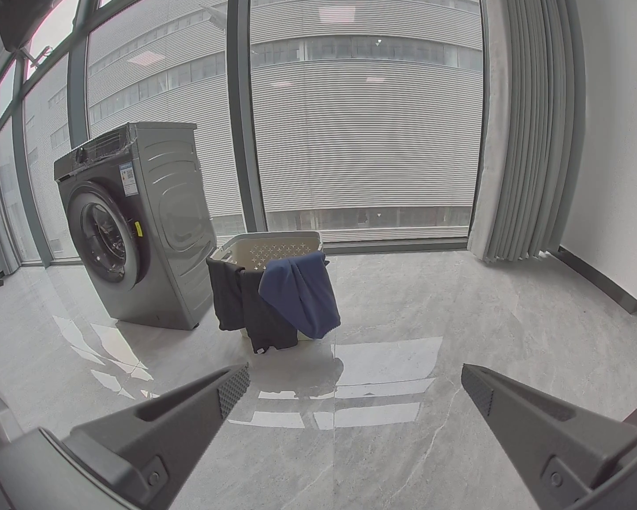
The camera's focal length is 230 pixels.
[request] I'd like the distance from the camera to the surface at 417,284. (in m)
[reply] Depth: 1.102 m.
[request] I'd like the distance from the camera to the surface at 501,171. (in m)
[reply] Depth: 0.945 m.
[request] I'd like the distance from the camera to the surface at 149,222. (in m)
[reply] Depth: 0.712 m.
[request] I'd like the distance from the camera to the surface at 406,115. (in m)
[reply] Depth: 1.156 m.
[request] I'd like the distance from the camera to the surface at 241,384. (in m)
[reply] Depth: 0.104 m.
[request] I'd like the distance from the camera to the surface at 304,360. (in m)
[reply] Depth: 0.767 m.
